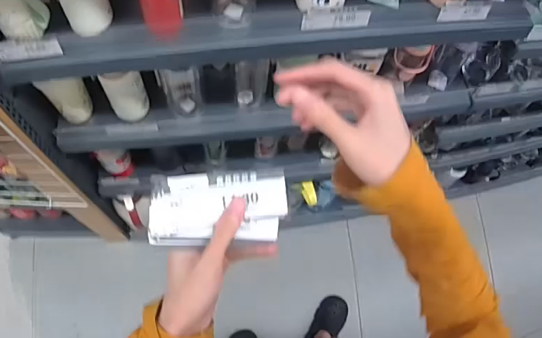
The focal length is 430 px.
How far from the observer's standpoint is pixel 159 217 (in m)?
0.336

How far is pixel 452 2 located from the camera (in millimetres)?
582

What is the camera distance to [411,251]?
396 millimetres

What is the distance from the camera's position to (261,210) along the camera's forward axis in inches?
14.28

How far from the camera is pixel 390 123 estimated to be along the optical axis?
1.046 feet

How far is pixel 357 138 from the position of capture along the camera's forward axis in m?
0.319

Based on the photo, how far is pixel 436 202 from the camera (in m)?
0.338

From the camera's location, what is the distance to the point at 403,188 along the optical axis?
0.328 meters

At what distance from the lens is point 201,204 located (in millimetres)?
346
